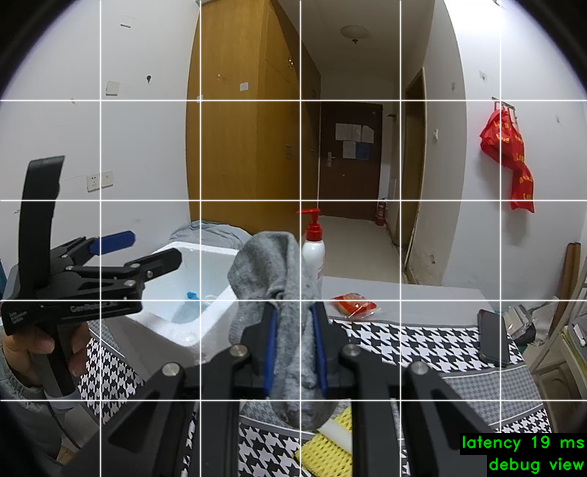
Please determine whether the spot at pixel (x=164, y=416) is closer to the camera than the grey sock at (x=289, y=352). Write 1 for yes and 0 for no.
1

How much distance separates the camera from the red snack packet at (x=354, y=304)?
~41.4 centimeters

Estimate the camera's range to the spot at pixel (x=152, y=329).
~15.1 centimeters

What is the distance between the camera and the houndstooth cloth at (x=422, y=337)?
~34.5 centimeters

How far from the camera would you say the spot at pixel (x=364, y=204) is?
~369.7 centimeters

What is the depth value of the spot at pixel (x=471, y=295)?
~44.6 centimeters

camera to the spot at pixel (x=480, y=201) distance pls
~95.5 centimeters

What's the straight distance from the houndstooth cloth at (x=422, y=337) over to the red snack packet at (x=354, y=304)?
~15.0 centimeters

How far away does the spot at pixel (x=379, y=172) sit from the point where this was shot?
~342.2 centimeters

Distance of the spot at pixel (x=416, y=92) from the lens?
~171.1 centimeters

